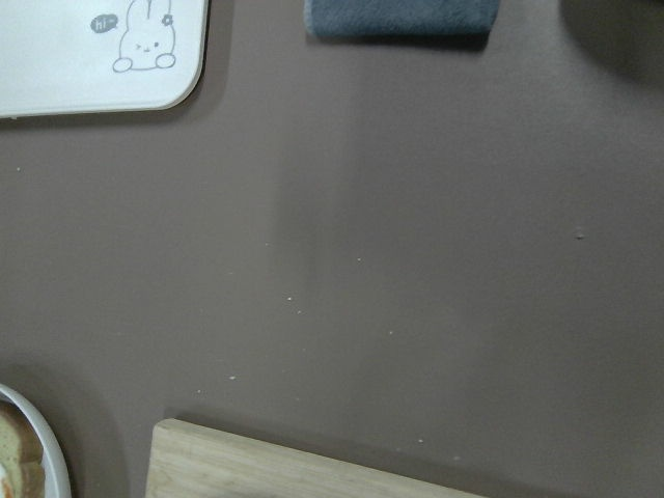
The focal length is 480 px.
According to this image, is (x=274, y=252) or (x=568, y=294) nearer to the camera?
(x=568, y=294)

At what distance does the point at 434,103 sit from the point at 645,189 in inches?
5.06

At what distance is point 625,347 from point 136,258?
0.328 metres

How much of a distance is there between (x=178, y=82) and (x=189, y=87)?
1.7cm

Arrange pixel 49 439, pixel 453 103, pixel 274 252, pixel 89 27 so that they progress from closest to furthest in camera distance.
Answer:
pixel 453 103 < pixel 274 252 < pixel 49 439 < pixel 89 27

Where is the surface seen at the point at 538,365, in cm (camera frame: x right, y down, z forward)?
(11.6, 6.7, 27.0)

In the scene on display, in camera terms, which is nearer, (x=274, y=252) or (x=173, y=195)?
(x=274, y=252)

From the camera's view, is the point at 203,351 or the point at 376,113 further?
the point at 203,351

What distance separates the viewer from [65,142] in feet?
1.305

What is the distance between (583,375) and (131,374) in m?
0.305

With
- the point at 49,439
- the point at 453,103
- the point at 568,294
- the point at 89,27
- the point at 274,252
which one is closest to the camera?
the point at 568,294

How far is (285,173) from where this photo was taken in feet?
1.084

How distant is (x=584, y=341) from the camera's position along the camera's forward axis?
264 mm

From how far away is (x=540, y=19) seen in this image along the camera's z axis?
28.5cm

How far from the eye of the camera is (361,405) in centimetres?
30.1

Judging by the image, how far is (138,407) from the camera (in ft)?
1.162

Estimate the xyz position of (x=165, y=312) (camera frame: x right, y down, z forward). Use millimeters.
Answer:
(-123, 48, 353)

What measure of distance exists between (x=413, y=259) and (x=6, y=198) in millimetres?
356

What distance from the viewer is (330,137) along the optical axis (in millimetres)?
322

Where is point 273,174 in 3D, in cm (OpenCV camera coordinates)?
(-4.2, -5.1, 33.4)

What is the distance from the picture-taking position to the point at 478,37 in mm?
295

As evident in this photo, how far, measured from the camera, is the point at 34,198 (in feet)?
1.326

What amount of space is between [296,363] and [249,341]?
3.7 cm
